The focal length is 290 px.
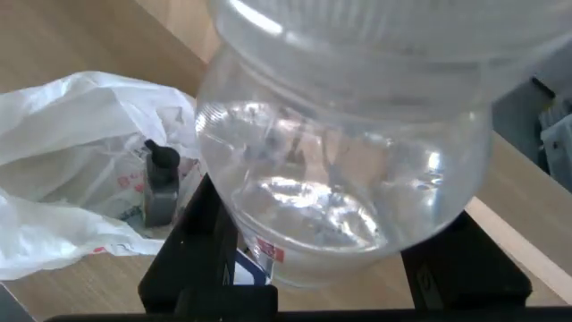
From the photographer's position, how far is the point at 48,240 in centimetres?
28.5

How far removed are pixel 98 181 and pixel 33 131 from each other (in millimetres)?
98

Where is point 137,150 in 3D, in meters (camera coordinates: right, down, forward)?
(-0.242, -0.012, 0.463)

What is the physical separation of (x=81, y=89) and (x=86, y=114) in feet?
0.121

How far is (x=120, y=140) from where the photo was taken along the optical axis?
0.450m

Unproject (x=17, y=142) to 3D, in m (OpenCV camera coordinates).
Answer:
(-0.338, -0.019, 0.357)

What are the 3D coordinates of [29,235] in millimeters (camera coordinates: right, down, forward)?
(-256, 78, 282)

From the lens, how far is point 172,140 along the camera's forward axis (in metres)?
0.462

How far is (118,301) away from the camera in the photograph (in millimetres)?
345

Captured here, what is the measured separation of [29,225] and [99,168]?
5.56 inches

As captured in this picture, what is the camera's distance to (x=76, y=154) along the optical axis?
1.338 feet

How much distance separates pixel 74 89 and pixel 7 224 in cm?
19.5

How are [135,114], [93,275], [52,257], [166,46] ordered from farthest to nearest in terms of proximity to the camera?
1. [166,46]
2. [135,114]
3. [93,275]
4. [52,257]

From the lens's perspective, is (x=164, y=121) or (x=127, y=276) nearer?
(x=127, y=276)

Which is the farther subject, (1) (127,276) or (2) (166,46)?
(2) (166,46)

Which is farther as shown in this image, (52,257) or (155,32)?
(155,32)

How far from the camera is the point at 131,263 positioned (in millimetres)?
375

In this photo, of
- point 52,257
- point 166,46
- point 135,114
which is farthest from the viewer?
point 166,46

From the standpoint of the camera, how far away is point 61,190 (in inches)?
14.81

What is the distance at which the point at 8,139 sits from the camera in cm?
34.9

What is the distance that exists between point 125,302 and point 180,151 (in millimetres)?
215

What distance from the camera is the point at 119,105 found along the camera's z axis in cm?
43.8

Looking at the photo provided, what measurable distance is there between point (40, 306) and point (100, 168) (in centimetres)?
18.2
